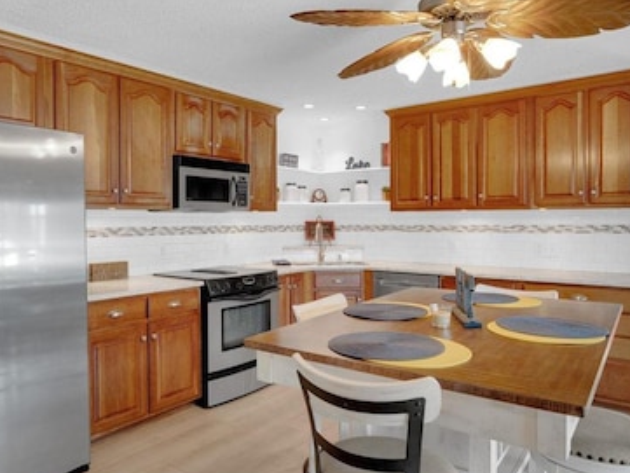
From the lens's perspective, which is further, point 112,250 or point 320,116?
point 320,116

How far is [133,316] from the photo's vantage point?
125 inches

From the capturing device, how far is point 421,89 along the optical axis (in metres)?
4.32

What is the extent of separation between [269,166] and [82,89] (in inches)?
76.8

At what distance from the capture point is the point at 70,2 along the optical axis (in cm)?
249

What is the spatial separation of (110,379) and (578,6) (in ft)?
9.70

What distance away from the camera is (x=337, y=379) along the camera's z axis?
1353 mm

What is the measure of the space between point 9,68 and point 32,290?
1.36 meters

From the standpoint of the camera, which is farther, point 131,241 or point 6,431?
point 131,241

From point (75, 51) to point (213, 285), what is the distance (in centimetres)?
178

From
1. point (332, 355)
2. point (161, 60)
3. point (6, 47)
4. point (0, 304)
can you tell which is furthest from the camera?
point (161, 60)

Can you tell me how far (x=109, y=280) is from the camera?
3.67 meters

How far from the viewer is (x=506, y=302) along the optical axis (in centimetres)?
269

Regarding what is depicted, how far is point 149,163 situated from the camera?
11.9 feet

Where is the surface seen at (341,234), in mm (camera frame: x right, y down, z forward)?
(264, -21, 5661)

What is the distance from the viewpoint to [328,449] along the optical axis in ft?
4.82

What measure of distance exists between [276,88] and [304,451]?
2713mm

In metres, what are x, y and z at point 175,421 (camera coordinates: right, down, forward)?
(-0.94, 1.23, 3.41)

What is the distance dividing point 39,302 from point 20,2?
150 cm

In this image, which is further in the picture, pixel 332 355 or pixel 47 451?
pixel 47 451

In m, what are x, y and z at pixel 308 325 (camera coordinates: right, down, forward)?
(-0.04, 0.37, 2.16)

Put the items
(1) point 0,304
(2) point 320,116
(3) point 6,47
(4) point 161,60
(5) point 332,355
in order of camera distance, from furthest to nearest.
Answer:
(2) point 320,116, (4) point 161,60, (3) point 6,47, (1) point 0,304, (5) point 332,355

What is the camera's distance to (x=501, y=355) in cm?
171
